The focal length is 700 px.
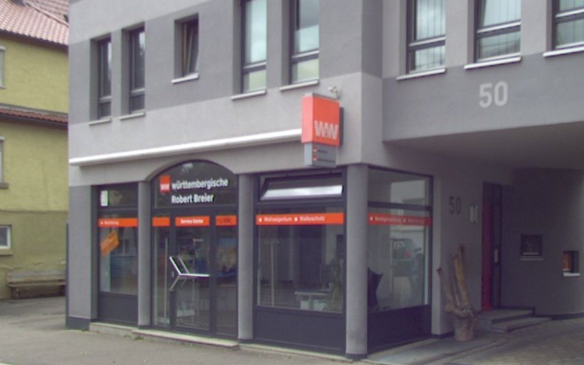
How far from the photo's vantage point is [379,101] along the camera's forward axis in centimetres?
1028

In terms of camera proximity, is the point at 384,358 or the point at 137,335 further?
the point at 137,335

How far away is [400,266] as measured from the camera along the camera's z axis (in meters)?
13.3

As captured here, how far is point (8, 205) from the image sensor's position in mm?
22346

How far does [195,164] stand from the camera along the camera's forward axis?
1300cm

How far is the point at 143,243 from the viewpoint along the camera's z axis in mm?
13057

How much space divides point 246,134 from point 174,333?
376 centimetres

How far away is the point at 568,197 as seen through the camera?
45.0ft

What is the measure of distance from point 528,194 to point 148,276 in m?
7.52

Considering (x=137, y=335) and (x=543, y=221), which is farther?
(x=543, y=221)

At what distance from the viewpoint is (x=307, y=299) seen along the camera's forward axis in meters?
13.8

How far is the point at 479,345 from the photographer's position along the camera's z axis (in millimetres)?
10954

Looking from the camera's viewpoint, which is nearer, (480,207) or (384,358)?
(384,358)

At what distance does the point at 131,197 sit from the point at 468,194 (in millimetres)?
7442

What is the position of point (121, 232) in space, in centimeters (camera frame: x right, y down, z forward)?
(-363, 105, 1497)

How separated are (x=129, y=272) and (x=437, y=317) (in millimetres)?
6828

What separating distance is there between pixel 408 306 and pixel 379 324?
5.15ft

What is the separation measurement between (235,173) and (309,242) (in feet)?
22.6

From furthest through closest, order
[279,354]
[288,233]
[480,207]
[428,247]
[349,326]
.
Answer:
[288,233] → [480,207] → [428,247] → [279,354] → [349,326]

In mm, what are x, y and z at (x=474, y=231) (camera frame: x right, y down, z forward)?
(3287, 854, 12433)

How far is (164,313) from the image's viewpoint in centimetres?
1298

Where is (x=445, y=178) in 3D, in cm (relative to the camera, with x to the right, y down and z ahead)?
(257, -5, 1165)

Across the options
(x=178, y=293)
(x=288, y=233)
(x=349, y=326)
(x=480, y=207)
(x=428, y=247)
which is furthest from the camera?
(x=288, y=233)
